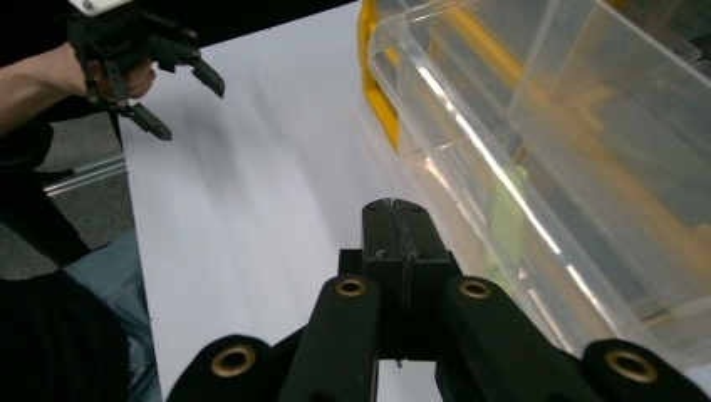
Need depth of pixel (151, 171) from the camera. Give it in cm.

46.4

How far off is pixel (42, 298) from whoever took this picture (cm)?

44.2

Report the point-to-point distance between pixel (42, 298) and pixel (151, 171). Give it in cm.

20.0

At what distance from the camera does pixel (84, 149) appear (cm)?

131.6

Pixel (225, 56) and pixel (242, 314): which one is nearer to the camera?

pixel (242, 314)

